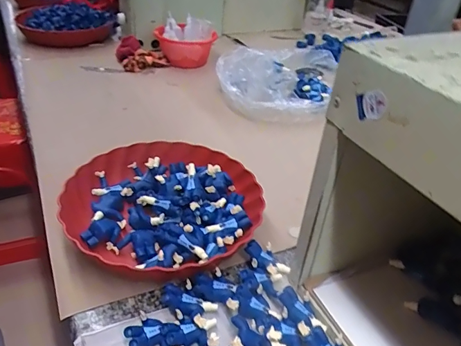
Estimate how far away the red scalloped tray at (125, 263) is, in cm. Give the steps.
Edges: (58, 211), (264, 209)
Actual size ≈ 26.4 cm
Size in pixels = √((264 − 58)² + (211 − 209)²) = 206 px
Focal length ≈ 410 px
Depth = focal length × actual size / size in pixels = 410 × 26.4 / 206 = 52.5 cm
